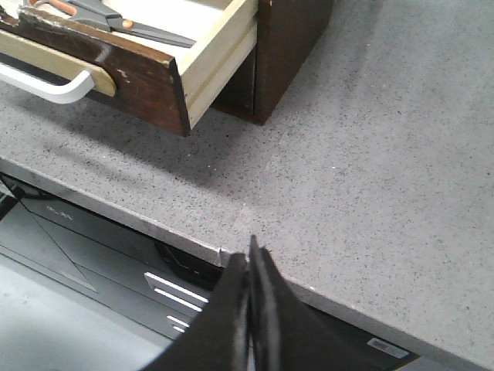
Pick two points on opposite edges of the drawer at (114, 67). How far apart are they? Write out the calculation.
Real size ≈ 19.3 cm
Edges: (21, 67), (238, 67)
Size in pixels = 238 − 21 = 217 px
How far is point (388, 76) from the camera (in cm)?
53.4
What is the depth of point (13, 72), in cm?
30.3
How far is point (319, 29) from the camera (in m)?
0.560
